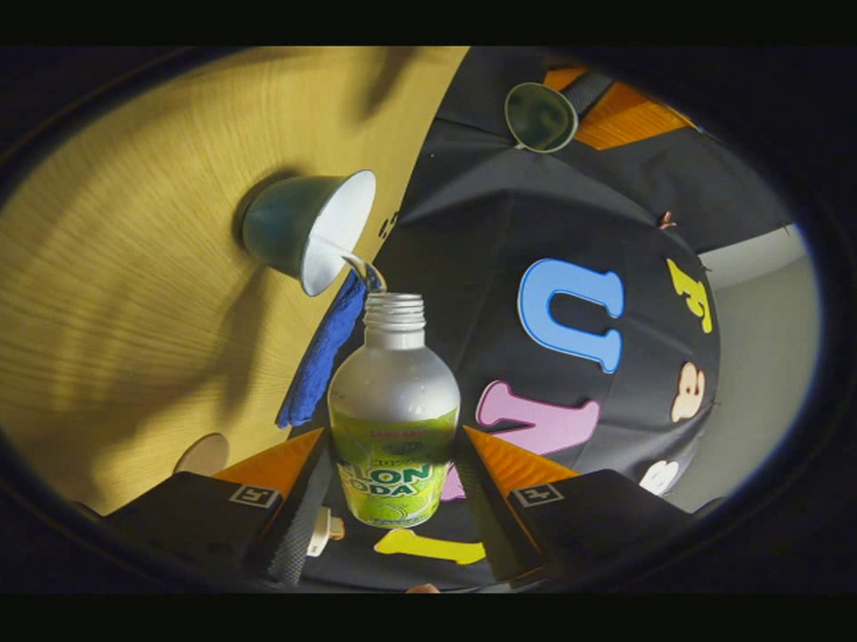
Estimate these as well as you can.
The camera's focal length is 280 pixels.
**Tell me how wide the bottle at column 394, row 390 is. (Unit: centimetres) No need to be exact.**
5 cm.

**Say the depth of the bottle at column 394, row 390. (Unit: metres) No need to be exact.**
0.11 m.

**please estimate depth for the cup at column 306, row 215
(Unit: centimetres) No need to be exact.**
9 cm.

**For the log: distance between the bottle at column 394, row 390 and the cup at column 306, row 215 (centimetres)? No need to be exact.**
8 cm.

